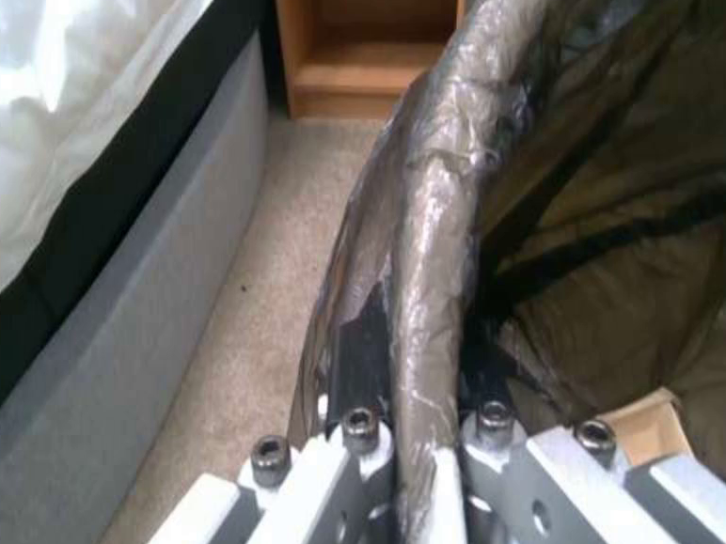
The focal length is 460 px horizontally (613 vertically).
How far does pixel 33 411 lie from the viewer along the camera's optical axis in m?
0.453

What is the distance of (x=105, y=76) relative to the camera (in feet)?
1.214

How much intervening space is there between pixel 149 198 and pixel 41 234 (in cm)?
22.6

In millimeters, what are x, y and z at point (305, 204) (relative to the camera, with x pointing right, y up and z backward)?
(-119, 104, -953)

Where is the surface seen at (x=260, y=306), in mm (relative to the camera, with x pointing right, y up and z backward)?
(-179, -46, -798)

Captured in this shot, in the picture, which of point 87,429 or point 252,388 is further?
point 252,388

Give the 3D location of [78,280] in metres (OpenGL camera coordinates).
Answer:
(-0.326, -0.007, -0.522)

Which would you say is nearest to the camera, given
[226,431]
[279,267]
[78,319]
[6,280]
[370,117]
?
[6,280]

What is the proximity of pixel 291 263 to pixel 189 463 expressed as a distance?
329mm

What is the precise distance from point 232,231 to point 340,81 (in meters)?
0.438

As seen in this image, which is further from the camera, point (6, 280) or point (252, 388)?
point (252, 388)

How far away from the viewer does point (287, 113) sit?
1.167 meters

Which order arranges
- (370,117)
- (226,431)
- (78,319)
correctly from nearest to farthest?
1. (78,319)
2. (226,431)
3. (370,117)

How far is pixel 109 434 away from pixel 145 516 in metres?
0.099

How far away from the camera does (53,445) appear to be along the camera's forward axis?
474mm

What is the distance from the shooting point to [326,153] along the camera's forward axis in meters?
1.062

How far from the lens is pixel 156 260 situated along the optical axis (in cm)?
61.8

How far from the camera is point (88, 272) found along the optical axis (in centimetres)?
53.9

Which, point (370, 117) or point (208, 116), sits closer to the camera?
point (208, 116)

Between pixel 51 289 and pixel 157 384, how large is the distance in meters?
0.192

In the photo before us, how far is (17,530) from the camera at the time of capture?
17.29 inches

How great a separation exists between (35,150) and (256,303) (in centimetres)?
50.5

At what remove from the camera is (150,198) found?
25.47 inches
